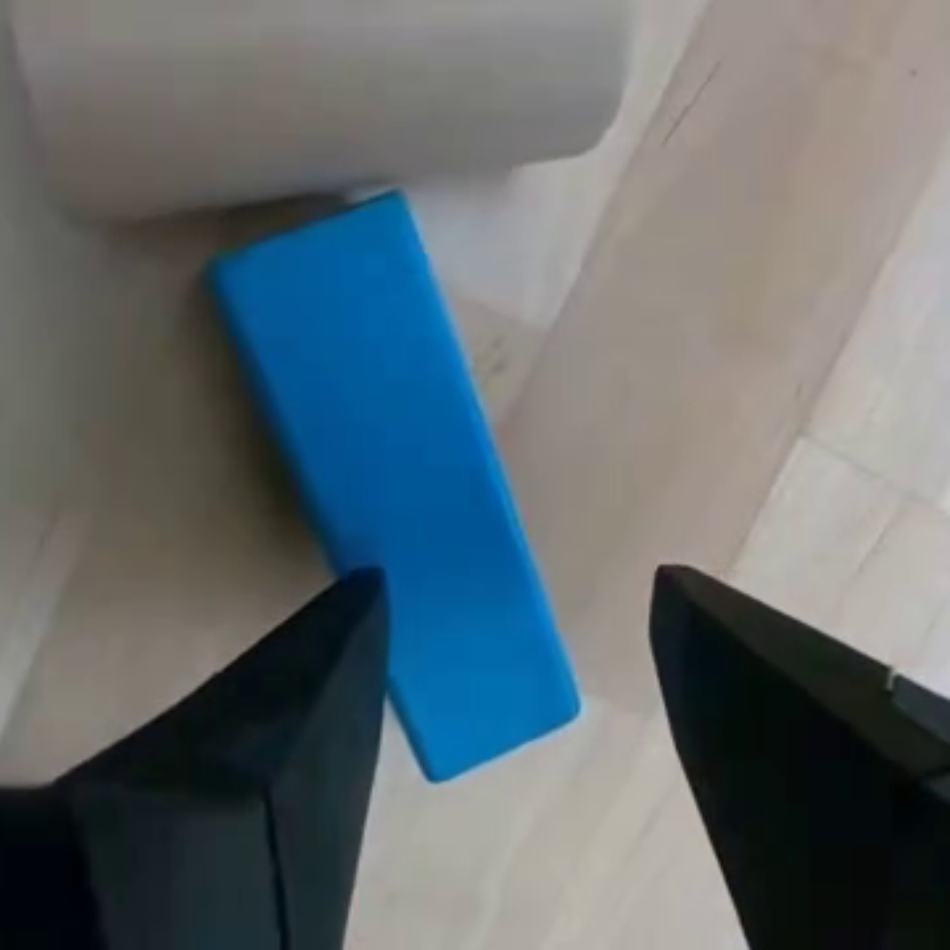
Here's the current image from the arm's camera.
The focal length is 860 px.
Measuring distance in pixels from the image's bottom edge, which of the plain wooden cylinder near 323,96 or the blue bar near 386,476 is farther?
=> the plain wooden cylinder
Suppose you stand behind the camera facing the same way. Which shoulder, left or right, is the plain wooden cylinder near 323,96 farther from?
=> right
To spot the plain wooden cylinder near 323,96 near the beginning of an edge-to-edge sweep of the photo, should the sweep begin at the right or left edge?
=> left
